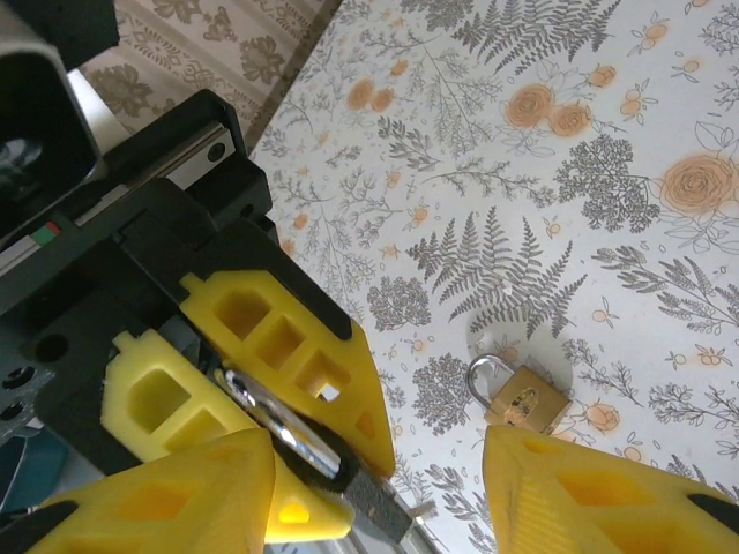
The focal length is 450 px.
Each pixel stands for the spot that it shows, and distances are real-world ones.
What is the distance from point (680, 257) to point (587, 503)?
267 millimetres

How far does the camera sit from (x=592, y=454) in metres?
0.075

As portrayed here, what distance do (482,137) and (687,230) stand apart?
18.3 centimetres

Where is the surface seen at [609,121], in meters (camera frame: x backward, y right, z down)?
(-0.334, 0.177, -0.116)

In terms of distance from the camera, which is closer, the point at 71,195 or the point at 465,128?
the point at 71,195

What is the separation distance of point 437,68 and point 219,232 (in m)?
0.422

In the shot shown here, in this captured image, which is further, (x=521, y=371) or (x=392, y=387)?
(x=392, y=387)

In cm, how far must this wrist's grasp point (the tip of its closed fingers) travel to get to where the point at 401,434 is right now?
29.5

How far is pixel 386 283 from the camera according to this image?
0.425m

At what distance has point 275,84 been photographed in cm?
69.2

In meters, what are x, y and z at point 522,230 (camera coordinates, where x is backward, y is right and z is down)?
(-0.354, 0.118, -0.036)

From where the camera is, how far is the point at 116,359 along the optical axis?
92 mm

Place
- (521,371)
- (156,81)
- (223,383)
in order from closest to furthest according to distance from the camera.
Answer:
(223,383) → (521,371) → (156,81)

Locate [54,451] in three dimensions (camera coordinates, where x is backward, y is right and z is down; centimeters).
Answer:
(-69.8, -49.8, 27.4)

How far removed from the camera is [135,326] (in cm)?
9.5

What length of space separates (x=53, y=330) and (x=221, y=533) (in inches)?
2.30

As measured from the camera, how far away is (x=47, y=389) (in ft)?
0.288

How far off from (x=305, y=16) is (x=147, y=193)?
674 mm

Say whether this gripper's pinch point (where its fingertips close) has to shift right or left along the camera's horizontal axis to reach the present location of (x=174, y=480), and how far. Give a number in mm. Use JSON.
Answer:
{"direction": "left", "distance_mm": 33}

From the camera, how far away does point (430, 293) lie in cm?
39.1

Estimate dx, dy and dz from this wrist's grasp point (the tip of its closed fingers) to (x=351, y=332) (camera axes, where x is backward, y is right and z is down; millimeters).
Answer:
(-15, -6, -22)

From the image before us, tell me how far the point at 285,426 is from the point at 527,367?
0.827 ft

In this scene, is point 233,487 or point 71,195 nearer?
point 233,487

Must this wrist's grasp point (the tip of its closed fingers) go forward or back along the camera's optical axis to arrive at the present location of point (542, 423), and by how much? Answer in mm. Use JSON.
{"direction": "forward", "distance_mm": 197}

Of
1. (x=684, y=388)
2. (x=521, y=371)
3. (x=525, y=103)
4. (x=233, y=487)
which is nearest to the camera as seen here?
(x=233, y=487)

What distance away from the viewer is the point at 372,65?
1.725 ft

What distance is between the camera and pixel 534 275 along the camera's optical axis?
1.112 ft
